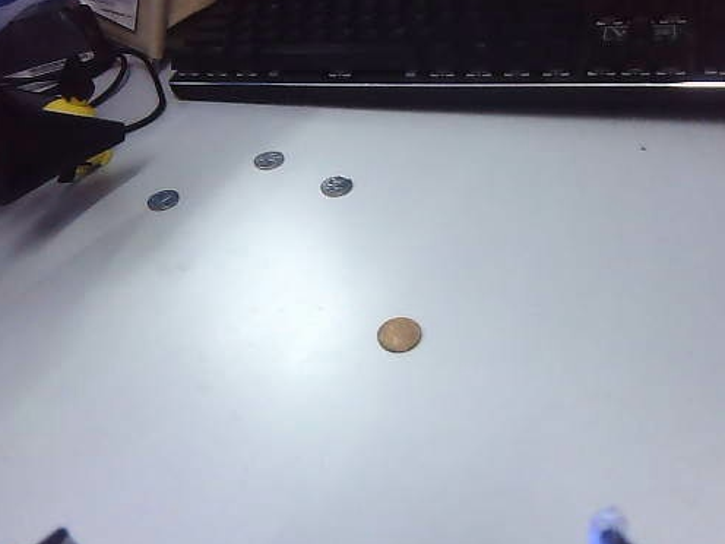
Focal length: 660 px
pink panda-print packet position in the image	Not in this picture.
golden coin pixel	(399, 335)
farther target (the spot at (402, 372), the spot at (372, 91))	The spot at (372, 91).
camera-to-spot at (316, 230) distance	14.4 in.
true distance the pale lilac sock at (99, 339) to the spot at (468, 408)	No pale lilac sock in view.
